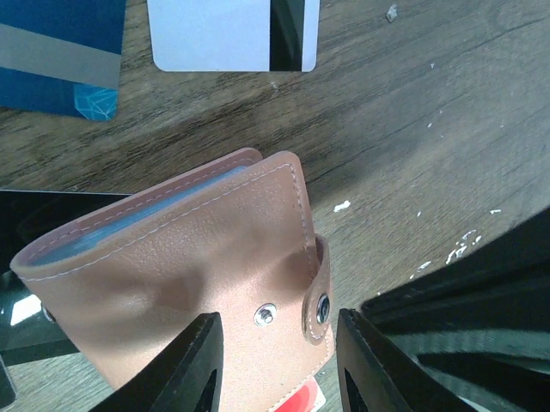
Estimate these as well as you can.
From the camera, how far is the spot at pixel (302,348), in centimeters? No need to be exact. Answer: 13
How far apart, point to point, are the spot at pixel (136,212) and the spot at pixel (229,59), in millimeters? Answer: 53
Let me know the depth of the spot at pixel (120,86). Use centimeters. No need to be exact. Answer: 9
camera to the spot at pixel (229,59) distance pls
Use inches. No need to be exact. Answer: 4
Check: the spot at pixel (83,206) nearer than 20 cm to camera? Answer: yes
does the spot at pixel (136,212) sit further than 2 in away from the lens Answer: yes
